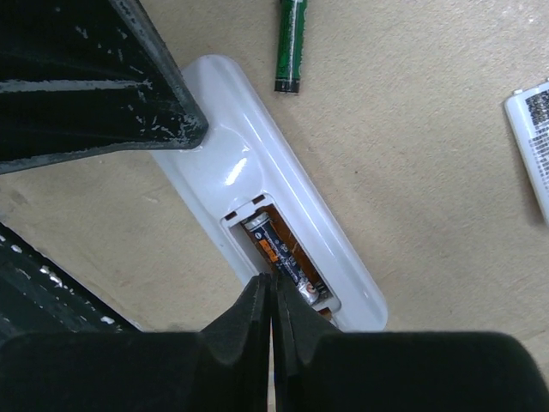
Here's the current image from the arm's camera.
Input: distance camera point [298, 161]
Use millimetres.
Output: 147
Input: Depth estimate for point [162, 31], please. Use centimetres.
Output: 15.1
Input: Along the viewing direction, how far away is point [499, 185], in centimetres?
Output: 15.0
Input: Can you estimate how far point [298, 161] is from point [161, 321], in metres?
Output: 0.111
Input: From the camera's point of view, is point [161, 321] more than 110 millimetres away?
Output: Yes.
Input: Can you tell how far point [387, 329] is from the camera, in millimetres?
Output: 181
